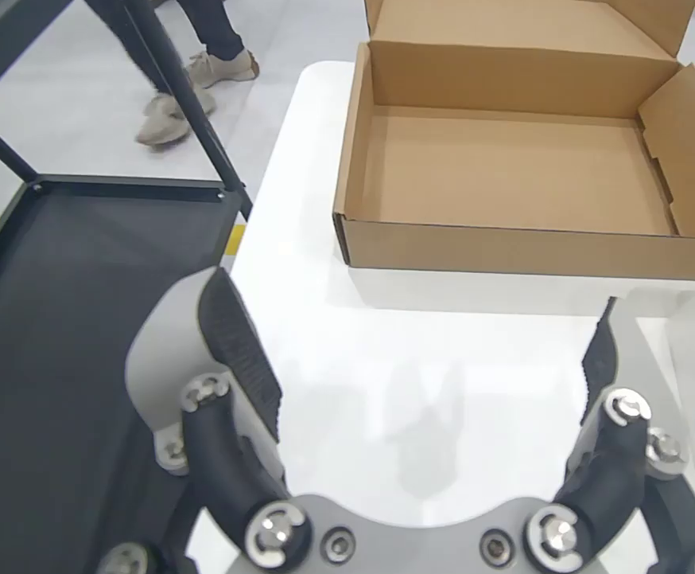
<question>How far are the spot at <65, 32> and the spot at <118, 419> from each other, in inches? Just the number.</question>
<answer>72.8</answer>
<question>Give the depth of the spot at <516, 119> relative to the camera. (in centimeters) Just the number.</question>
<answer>37.3</answer>
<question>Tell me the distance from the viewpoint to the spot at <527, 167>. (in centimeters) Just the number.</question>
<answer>34.4</answer>
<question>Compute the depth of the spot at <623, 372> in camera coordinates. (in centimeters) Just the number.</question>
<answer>8.0</answer>
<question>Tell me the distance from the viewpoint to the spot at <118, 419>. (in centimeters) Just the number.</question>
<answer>48.5</answer>
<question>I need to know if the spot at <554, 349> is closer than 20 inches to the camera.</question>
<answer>yes</answer>
